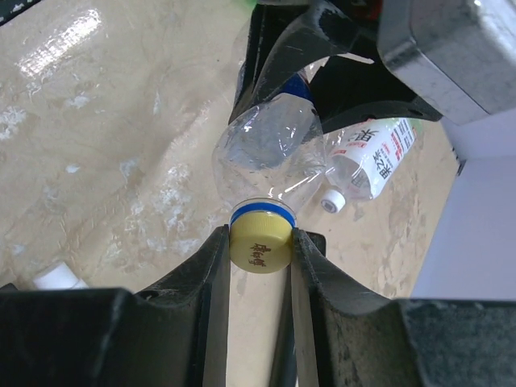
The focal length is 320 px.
**Question:** Nudging the white cap at (332,201) sideways with fingers on its left side in the camera's view: away from the gripper or toward the gripper?
1. toward the gripper 2. away from the gripper
**Answer:** 2. away from the gripper

**Question:** If the items were numbered upward starting from the bottom of the picture, which of the yellow cap at (260,235) or the bottle at (269,156) gets the smaller number?
1. the bottle 2. the yellow cap
**Answer:** 2. the yellow cap

